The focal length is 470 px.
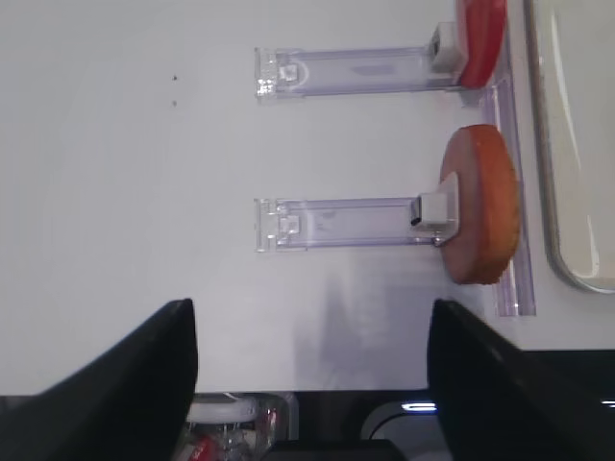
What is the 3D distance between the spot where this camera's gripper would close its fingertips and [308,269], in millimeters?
207

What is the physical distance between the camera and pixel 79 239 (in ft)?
1.109

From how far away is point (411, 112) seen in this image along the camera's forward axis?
34.6cm

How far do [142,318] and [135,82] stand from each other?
175mm

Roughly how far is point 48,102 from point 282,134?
180mm

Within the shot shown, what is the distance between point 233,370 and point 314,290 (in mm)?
75

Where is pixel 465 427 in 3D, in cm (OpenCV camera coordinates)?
(3.2, 4.5, 9.8)

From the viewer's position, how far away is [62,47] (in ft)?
1.202

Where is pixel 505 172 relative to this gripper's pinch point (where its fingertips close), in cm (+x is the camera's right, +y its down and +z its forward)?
(9.9, -4.6, 11.9)

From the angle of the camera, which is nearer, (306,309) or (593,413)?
(593,413)

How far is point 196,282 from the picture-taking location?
328 mm

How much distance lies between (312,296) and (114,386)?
0.250m

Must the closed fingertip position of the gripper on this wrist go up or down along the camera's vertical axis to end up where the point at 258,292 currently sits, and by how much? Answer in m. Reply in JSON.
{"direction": "down", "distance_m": 0.030}

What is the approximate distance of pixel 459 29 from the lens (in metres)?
0.305

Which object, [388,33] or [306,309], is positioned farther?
[388,33]

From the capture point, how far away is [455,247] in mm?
283

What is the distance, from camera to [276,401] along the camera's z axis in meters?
0.318

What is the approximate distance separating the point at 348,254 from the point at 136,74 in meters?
0.209

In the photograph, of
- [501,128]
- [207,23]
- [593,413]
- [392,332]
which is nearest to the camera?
[593,413]

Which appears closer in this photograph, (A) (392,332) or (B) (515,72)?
(A) (392,332)

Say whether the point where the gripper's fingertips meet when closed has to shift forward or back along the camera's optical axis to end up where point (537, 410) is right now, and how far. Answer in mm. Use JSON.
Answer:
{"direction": "back", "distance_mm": 51}

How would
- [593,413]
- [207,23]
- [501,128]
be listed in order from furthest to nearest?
1. [207,23]
2. [501,128]
3. [593,413]

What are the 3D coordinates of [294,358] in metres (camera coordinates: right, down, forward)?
(-0.009, 0.100, 0.316)

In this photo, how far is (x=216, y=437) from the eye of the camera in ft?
1.060

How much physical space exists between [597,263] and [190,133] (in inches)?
11.81

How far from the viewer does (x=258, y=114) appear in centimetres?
35.0

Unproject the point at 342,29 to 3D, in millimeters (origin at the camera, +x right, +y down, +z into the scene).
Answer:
(26, -136, 359)
